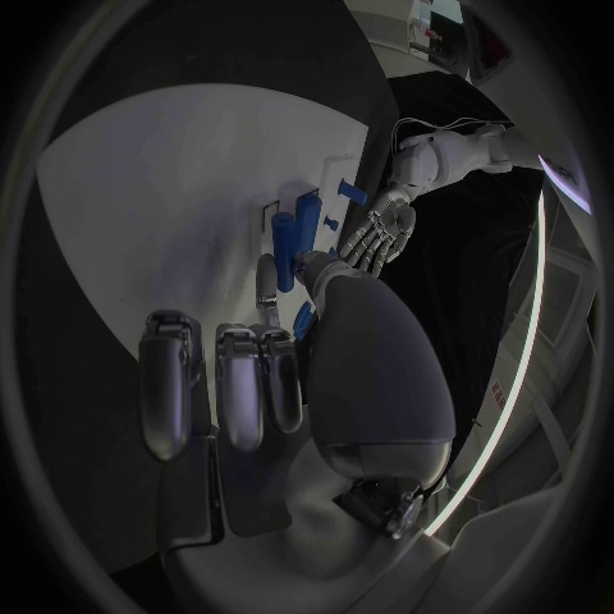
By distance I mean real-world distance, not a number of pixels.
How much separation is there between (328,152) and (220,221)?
14.7 centimetres

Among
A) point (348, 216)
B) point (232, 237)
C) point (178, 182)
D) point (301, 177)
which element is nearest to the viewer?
point (178, 182)

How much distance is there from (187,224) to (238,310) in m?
0.095

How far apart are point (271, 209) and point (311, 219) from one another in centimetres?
4.1

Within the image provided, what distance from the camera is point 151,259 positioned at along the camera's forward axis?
0.068 meters

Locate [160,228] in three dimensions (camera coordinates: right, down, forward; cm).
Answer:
(-7.2, -3.2, 6.7)

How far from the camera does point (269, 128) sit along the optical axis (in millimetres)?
94

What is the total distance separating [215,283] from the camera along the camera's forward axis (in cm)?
12.2

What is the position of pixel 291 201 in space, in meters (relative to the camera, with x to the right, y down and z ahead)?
(-0.010, -0.073, 0.139)

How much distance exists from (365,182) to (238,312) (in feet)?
1.341

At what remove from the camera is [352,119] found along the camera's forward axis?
7.07 inches

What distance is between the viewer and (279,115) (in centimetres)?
9.4

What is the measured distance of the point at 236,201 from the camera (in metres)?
0.103

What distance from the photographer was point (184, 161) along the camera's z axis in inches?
2.44

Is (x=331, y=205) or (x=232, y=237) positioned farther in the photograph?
(x=331, y=205)

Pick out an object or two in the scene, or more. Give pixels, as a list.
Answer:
- long blue block (297,229)

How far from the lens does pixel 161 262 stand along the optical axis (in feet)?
0.246

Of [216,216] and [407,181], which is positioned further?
[407,181]
